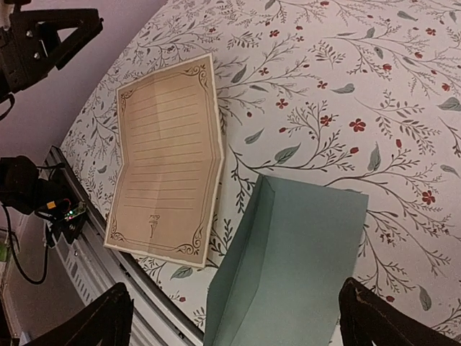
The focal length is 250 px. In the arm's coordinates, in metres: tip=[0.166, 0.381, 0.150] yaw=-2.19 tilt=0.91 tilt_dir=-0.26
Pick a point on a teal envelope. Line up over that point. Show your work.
Teal envelope: pixel (289, 261)
Going straight down, the gripper lands at: (296, 277)
Offset right in the picture ≈ -0.005 m
Offset up in the picture ≈ 0.016 m
Picture right, in the arm's axes = (cos(yaw), sin(yaw)) = (cos(-2.19), sin(-2.19)) = (-0.580, -0.814)
Picture up, in the arm's axes = (-sin(yaw), cos(yaw)) = (0.814, -0.580)
Move = offset right · picture right + offset up · picture up = -0.005 · (-0.580, -0.814) + 0.016 · (0.814, -0.580) = (0.016, -0.005) m
New position = tip + move = (0.166, 0.381) + (0.016, -0.005) = (0.182, 0.376) m
Distance to move = √(0.016² + (-0.005)²) = 0.017 m
Lined up before the move (within 0.02 m)? 0.017 < 0.02, so yes
